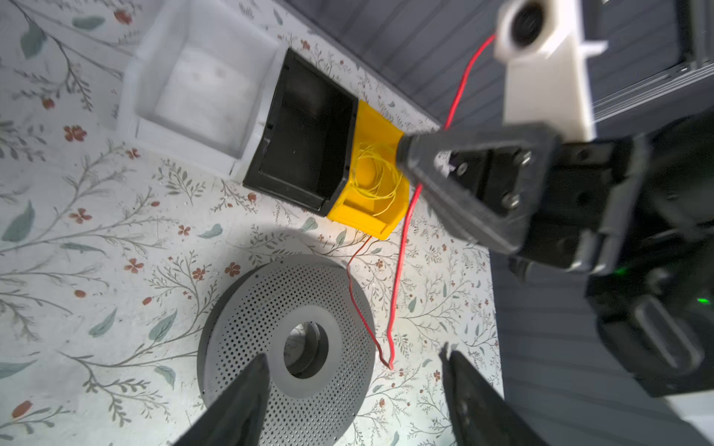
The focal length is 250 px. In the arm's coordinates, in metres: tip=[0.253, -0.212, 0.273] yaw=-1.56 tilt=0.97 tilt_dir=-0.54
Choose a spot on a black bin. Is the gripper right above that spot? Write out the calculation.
Black bin: pixel (298, 169)
Where the gripper would land: (232, 333)
Offset right in the image ≈ 0.079 m
Offset up in the image ≈ 0.216 m
Image right, in the arm's axes = (cos(yaw), sin(yaw)) = (cos(-1.56), sin(-1.56)) = (0.011, -1.000)
Image up, in the arm's axes = (-sin(yaw), cos(yaw)) = (1.000, 0.011)
Move = offset right * image right + offset up * image up = 0.079 * (0.011, -1.000) + 0.216 * (1.000, 0.011) = (0.217, -0.077) m
New position = tip + move = (0.253, -0.212) + (0.217, -0.077) = (0.470, -0.289) m
Length of the move = sqrt(0.217^2 + (-0.077)^2) = 0.230 m
Lined up (within 0.02 m)? 0.230 >= 0.02, so no
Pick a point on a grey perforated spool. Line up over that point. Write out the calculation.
Grey perforated spool: pixel (296, 291)
Where the gripper would land: (232, 333)
Offset right in the image ≈ 0.061 m
Offset up in the image ≈ 0.038 m
Image right, in the arm's axes = (cos(yaw), sin(yaw)) = (cos(-1.56), sin(-1.56)) = (0.011, -1.000)
Image up, in the arm's axes = (-sin(yaw), cos(yaw)) = (1.000, 0.011)
Move = offset right * image right + offset up * image up = 0.061 * (0.011, -1.000) + 0.038 * (1.000, 0.011) = (0.039, -0.061) m
New position = tip + move = (0.253, -0.212) + (0.039, -0.061) = (0.292, -0.273) m
Length of the move = sqrt(0.039^2 + (-0.061)^2) = 0.072 m
Lined up to begin with (within 0.02 m)? 0.072 >= 0.02, so no
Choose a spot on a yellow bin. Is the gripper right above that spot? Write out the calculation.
Yellow bin: pixel (353, 211)
Where the gripper would land: (232, 333)
Offset right in the image ≈ 0.157 m
Offset up in the image ≈ 0.156 m
Image right, in the arm's axes = (cos(yaw), sin(yaw)) = (cos(-1.56), sin(-1.56)) = (0.011, -1.000)
Image up, in the arm's axes = (-sin(yaw), cos(yaw)) = (1.000, 0.011)
Move = offset right * image right + offset up * image up = 0.157 * (0.011, -1.000) + 0.156 * (1.000, 0.011) = (0.158, -0.155) m
New position = tip + move = (0.253, -0.212) + (0.158, -0.155) = (0.411, -0.367) m
Length of the move = sqrt(0.158^2 + (-0.155)^2) = 0.221 m
Lined up (within 0.02 m)? 0.221 >= 0.02, so no
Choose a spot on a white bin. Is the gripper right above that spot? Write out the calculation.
White bin: pixel (204, 67)
Where the gripper would land: (232, 333)
Offset right in the image ≈ -0.065 m
Offset up in the image ≈ 0.312 m
Image right, in the arm's axes = (cos(yaw), sin(yaw)) = (cos(-1.56), sin(-1.56)) = (0.011, -1.000)
Image up, in the arm's axes = (-sin(yaw), cos(yaw)) = (1.000, 0.011)
Move = offset right * image right + offset up * image up = -0.065 * (0.011, -1.000) + 0.312 * (1.000, 0.011) = (0.311, 0.068) m
New position = tip + move = (0.253, -0.212) + (0.311, 0.068) = (0.564, -0.144) m
Length of the move = sqrt(0.311^2 + 0.068^2) = 0.318 m
Lined up (within 0.02 m)? 0.318 >= 0.02, so no
